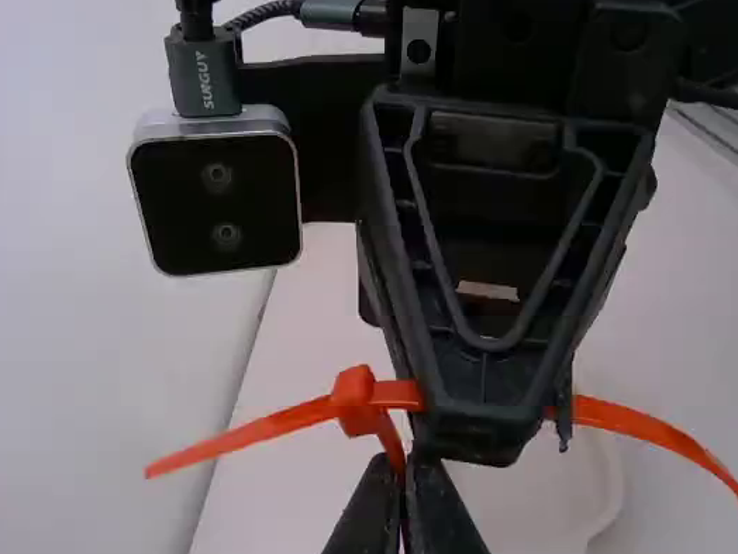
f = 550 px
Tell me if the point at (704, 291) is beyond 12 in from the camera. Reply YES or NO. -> YES
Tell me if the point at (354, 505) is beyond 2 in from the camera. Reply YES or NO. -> YES
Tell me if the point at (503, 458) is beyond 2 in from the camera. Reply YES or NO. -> YES
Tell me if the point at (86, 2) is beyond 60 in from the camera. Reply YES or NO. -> NO
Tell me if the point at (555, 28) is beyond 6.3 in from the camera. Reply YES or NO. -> NO
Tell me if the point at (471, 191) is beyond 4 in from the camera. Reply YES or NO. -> YES
